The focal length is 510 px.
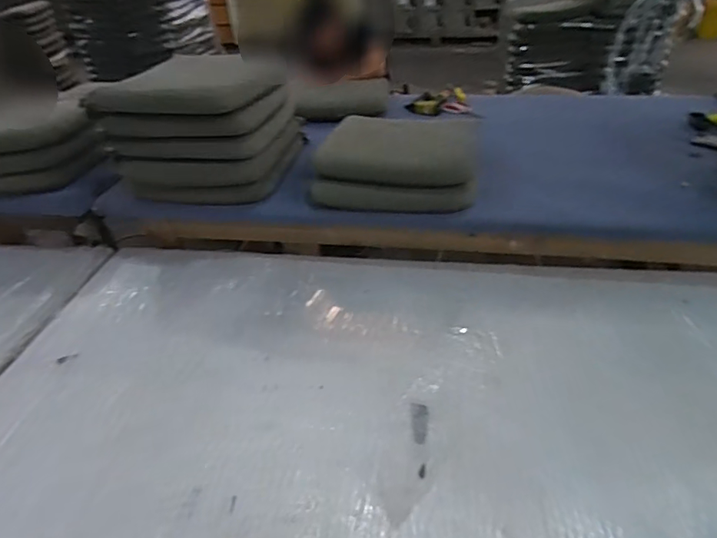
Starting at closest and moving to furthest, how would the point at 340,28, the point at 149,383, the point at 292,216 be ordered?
the point at 149,383
the point at 292,216
the point at 340,28

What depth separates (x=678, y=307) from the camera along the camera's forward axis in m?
1.17

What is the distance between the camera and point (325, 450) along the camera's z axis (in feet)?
3.14

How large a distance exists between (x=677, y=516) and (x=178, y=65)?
1572mm

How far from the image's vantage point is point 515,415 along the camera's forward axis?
0.99 meters

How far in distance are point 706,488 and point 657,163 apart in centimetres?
96.8

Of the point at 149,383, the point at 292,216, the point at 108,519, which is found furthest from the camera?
the point at 292,216

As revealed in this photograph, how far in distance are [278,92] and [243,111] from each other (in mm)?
144

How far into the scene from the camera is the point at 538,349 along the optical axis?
3.670ft

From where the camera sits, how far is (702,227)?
134.3cm

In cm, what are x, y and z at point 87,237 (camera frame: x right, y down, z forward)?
(-82.8, -9.8, 157.5)

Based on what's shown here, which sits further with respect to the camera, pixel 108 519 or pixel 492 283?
pixel 492 283

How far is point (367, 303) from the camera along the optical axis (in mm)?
1314

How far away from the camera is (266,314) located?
1289 millimetres

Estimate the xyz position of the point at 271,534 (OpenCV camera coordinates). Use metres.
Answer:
(-0.142, 0.435, 0.843)

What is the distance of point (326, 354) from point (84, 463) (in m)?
0.50

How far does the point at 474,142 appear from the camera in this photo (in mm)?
1460

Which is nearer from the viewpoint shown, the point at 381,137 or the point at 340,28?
the point at 381,137

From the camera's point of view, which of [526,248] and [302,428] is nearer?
[302,428]

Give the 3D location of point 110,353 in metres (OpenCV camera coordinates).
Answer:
(-0.573, 0.196, 1.190)

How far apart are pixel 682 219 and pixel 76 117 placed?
5.505 ft

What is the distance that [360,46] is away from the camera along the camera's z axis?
2.26 metres

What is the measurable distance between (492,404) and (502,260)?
507 mm
